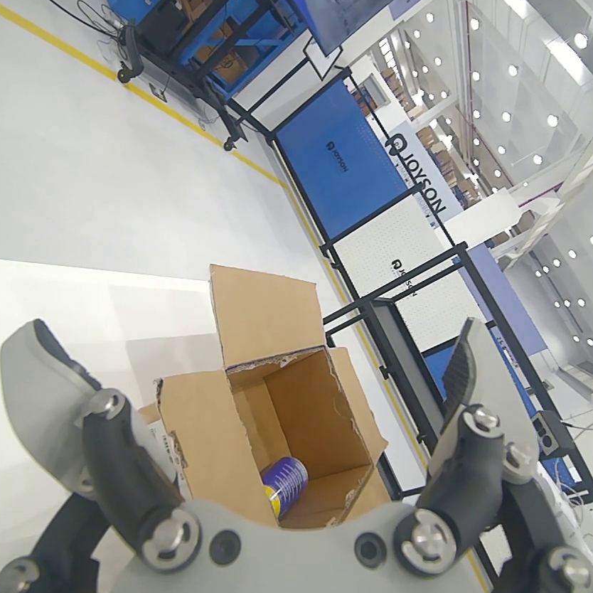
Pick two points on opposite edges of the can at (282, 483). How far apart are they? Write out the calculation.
Actual size ~ 6.3 cm
Opposite edges: (267, 468), (297, 498)
Apparent size = sqrt((297 - 267)**2 + (498 - 468)**2) = 42 px
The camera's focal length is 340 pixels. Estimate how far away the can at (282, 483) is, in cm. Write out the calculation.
Depth = focal length * actual size / apparent size = 340 * 6.3 / 42 = 51.0 cm
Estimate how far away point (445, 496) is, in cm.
6.8
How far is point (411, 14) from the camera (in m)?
3.123
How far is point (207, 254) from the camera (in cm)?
190.5
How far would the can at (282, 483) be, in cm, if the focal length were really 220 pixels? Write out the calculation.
Depth = focal length * actual size / apparent size = 220 * 6.3 / 42 = 33.0 cm
